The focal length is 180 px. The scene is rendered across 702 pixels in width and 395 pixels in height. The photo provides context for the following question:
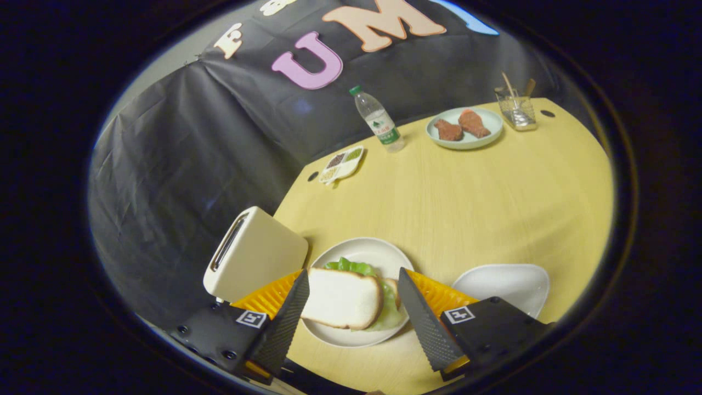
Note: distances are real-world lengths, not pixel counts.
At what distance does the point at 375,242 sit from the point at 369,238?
12mm

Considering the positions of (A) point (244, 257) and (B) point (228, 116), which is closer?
(A) point (244, 257)

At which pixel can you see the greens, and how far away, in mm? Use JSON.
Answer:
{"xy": [351, 266], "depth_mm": 256}

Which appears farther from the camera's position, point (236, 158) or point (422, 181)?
point (236, 158)

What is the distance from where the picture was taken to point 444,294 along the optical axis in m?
0.093

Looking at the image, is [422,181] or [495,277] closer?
[495,277]

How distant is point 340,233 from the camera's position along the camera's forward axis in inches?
14.29

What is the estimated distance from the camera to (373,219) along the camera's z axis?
13.44 inches

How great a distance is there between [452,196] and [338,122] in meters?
0.638

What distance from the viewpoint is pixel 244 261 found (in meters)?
0.247

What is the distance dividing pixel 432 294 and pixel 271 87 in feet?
3.082

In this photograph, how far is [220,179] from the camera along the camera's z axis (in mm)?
672

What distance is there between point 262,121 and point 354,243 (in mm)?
857

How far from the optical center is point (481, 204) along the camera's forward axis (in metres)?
0.233

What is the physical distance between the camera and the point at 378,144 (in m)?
0.575

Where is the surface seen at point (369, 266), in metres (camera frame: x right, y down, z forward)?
(0.020, 0.101, 0.243)

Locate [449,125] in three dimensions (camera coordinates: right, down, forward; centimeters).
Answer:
(24.8, -23.8, 38.4)

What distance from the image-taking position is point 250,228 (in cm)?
27.2
